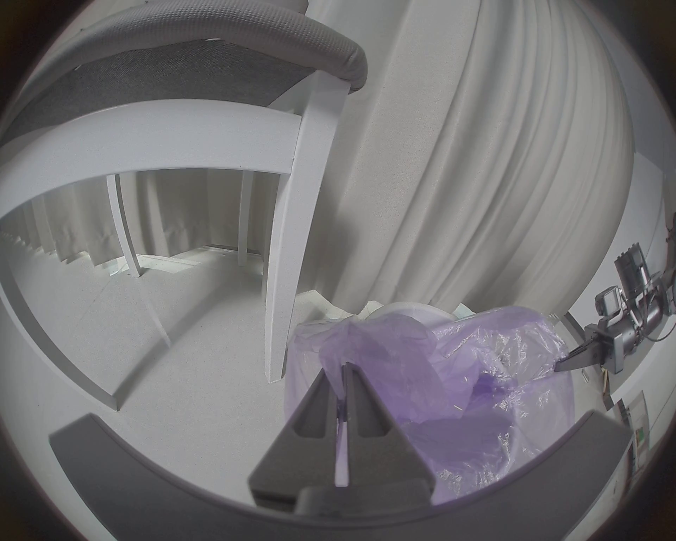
> Find the depth of the spot at pixel column 286, row 308. A rough figure will do.
0.19m.
> Of the spot at pixel column 202, row 358 and the spot at pixel column 212, row 145, which lies nearer to the camera?
It's the spot at pixel column 212, row 145.
> Find the distance between the spot at pixel column 386, row 202 and the camera. A rough figure will do.
0.34m from the camera.
> depth of the spot at pixel column 459, row 193
A rough figure will do.
Approximately 0.32m.
> the camera and the spot at pixel column 383, row 196 more than 0.6m apart? (Y/N)
N.
> Depth to the spot at pixel column 234, row 363, please. A rough figure will do.
It's 0.31m away.
